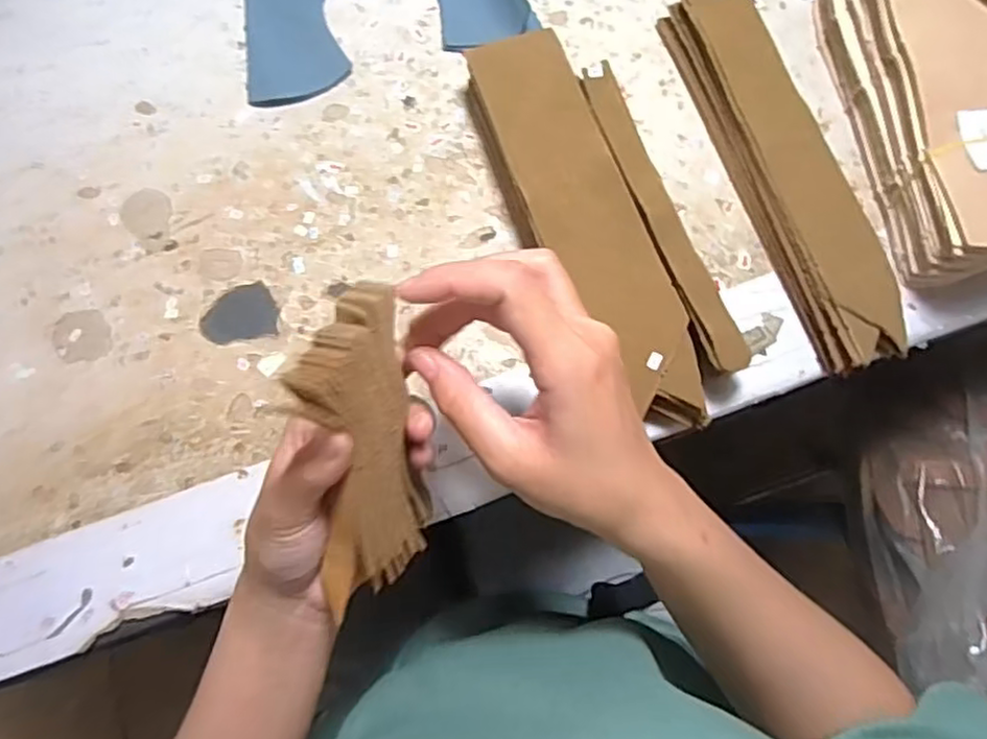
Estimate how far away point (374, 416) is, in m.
0.267
